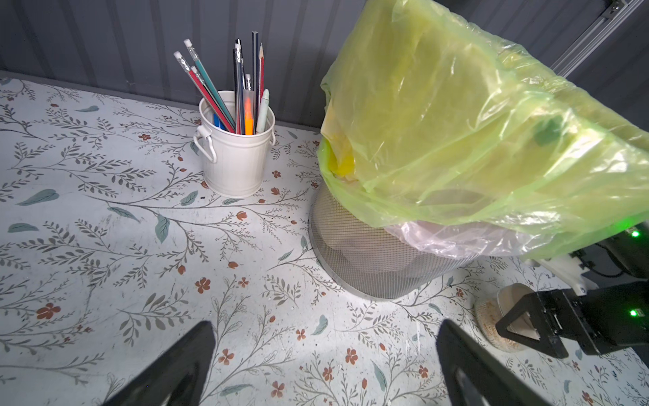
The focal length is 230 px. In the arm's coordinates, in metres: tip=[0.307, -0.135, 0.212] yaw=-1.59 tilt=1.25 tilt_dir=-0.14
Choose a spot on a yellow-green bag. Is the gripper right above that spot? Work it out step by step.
Yellow-green bag: at (463, 136)
Where the gripper would land: (260, 391)
Error right in the picture ≈ 0.059 m
Error up in the picture ≈ 0.080 m
Picture right, in the arm's axes = (cos(yaw), sin(yaw)) = (cos(-1.59), sin(-1.59)) = (-0.019, -1.000)
Picture up, in the arm's axes = (-sin(yaw), cos(yaw)) = (1.000, -0.019)
Move = error right * picture right + error up * picture up = 0.059 * (-0.019, -1.000) + 0.080 * (1.000, -0.019) = (0.079, -0.061) m
Target = tip + move = (0.307, -0.135) + (0.079, -0.061) = (0.386, -0.196) m
Length of the move = sqrt(0.079^2 + (-0.061)^2) = 0.100 m
Lined up (within 0.02 m)? 0.100 >= 0.02, so no
